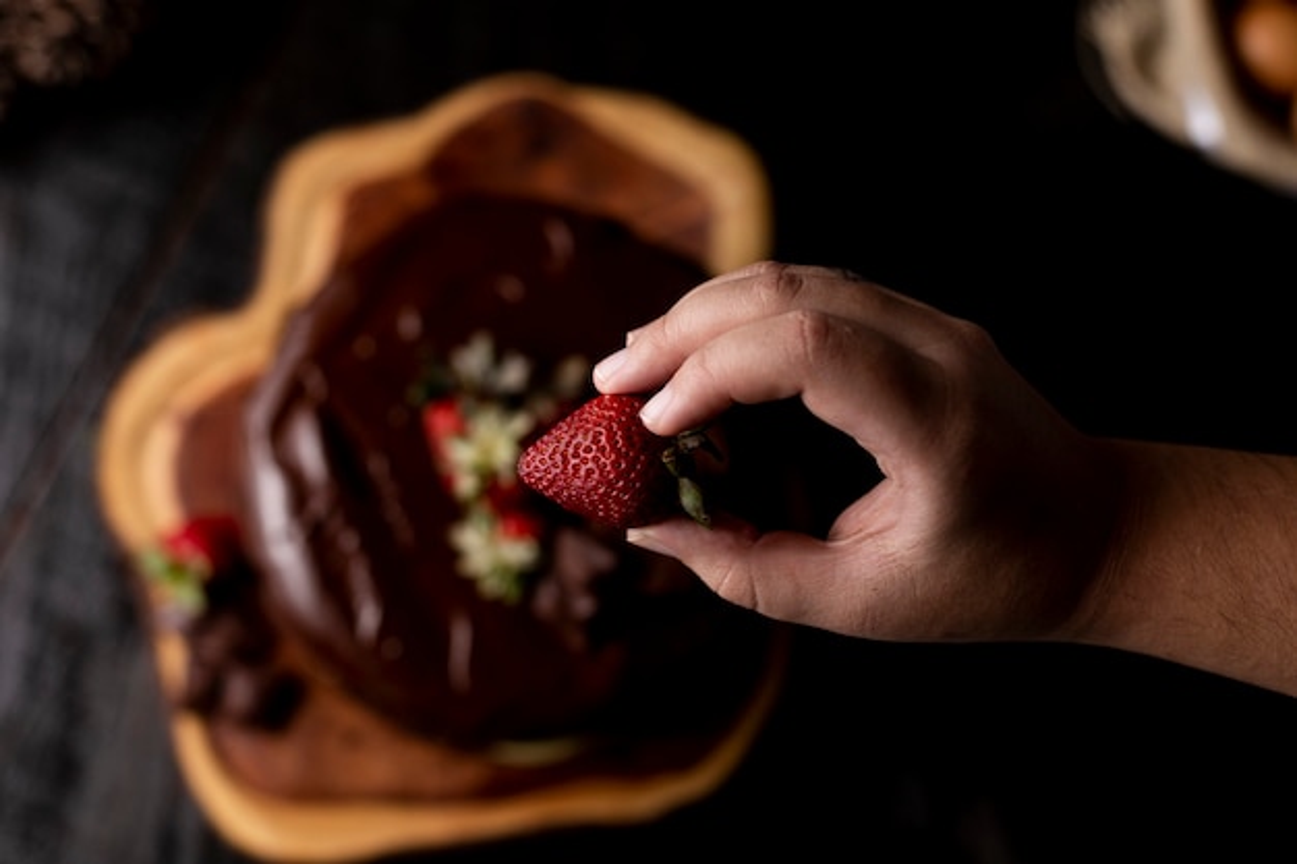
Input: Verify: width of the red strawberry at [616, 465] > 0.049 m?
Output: No
